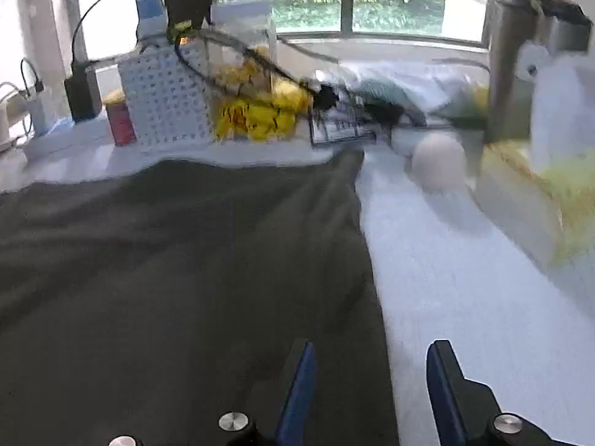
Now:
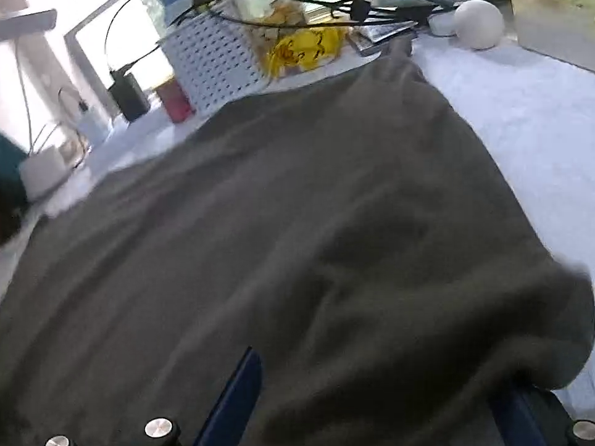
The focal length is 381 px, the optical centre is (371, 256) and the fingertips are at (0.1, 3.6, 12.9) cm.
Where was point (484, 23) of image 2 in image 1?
[443, 168]
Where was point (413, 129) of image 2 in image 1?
[322, 308]
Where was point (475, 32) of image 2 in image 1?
[431, 173]
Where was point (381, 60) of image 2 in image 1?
[327, 175]
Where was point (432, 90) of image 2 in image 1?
[360, 246]
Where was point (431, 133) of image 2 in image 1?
[339, 318]
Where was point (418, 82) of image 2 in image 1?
[349, 231]
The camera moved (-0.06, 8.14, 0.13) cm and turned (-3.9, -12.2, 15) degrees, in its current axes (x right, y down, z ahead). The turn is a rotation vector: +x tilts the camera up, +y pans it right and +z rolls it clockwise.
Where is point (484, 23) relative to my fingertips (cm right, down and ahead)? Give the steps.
Match in image 1: (443, 168)
Lens distortion: too large to triangulate
Estimated depth ~ 25.0 cm
Right of the camera ~ 8.9 cm
Down from the camera ~ -18.4 cm
Offset = (right, down, depth) - fingertips = (8.9, -18.4, 25.0) - (0.1, 3.6, 12.9) = (8.8, -22.0, 12.1) cm
Is that point where the fingertips would close? no
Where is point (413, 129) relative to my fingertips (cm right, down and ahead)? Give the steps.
Match in image 1: (322, 308)
Lens distortion: small
With the camera's turn undone = (322, 308) rotated by (3.9, 12.2, -15) degrees = (414, 282)
Parallax in y = 282 - 129 = 153 px
Pixels from centre = 282 - 256 = 26 px
Depth = (focal length * move down - pixels from centre * move ahead) / parallax = (381 * 8.14 - 26 * 0.13) / 153 = (3101.34 - 3.38) / 153 = 3097.96 / 153 = 20.2 cm
Right of the camera ~ 2.3 cm
Down from the camera ~ -7.1 cm
Offset = (right, down, depth) - fingertips = (2.3, -7.1, 20.2) - (0.1, 3.6, 12.9) = (2.2, -10.7, 7.3) cm
Is that point where the fingertips would close? no
